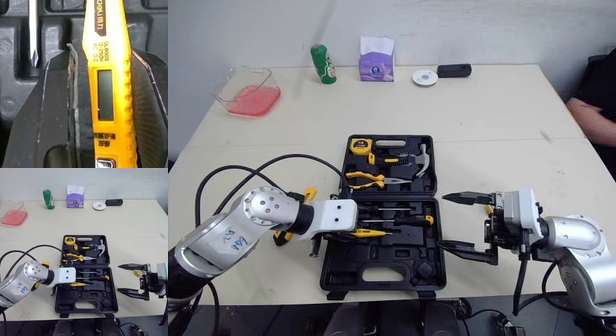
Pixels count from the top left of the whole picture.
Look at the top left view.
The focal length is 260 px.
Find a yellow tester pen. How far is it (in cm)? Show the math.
Position in the image: (101, 13)
Edges: (85, 51), (130, 48)
Apparent span = √((130 - 85)² + (51 - 48)²) = 45 px
True span ≈ 1.7 cm
Distance from the camera = focal length × true span / apparent span = 260 × 1.7 / 45 = 9.8 cm
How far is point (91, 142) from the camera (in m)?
0.072
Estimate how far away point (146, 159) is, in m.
0.075
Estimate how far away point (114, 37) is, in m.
0.096
